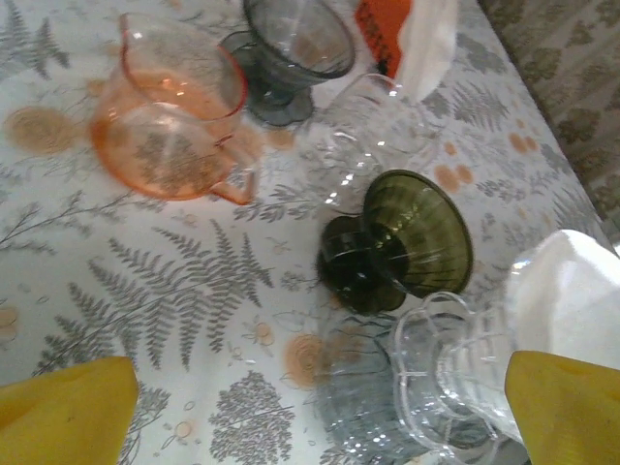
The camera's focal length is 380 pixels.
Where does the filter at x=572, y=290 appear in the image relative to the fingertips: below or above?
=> The filter at x=572, y=290 appears above the fingertips in the image.
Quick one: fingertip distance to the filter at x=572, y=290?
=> It measures 11 centimeters.
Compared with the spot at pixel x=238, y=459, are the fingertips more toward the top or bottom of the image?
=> The fingertips are nearer the top of the image than the spot at pixel x=238, y=459.
